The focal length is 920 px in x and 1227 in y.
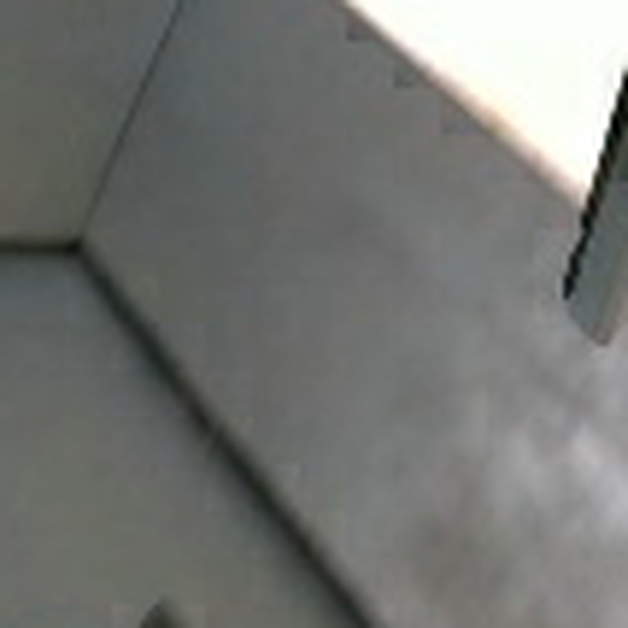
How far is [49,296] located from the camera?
47.0cm

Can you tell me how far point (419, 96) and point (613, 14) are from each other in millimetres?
146

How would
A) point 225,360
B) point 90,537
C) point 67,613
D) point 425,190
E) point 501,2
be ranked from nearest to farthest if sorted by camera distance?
point 67,613, point 90,537, point 225,360, point 425,190, point 501,2

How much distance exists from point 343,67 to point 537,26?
0.479 ft

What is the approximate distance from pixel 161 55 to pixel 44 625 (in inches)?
12.03

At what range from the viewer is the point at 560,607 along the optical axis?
1.300 ft

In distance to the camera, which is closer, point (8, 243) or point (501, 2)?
point (8, 243)

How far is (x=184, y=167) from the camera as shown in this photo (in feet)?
1.695

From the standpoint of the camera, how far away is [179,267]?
0.490 metres

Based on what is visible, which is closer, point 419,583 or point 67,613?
point 67,613

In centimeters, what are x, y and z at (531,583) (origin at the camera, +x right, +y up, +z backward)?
(9.4, -8.7, -40.2)

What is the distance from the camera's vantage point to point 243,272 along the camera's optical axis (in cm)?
48.3

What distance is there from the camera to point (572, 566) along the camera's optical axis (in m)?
0.403

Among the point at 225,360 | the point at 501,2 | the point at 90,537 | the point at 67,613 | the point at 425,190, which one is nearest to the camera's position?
the point at 67,613

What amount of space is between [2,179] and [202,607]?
20.3cm

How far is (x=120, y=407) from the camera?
0.436 m

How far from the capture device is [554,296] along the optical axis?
460 mm

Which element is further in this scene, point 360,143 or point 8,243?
point 360,143

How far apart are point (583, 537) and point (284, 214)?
0.197 m

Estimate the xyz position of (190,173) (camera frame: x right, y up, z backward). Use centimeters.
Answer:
(-6.9, 6.0, -51.4)

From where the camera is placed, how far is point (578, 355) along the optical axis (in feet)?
1.462

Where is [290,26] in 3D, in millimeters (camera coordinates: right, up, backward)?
(-14, 132, -554)
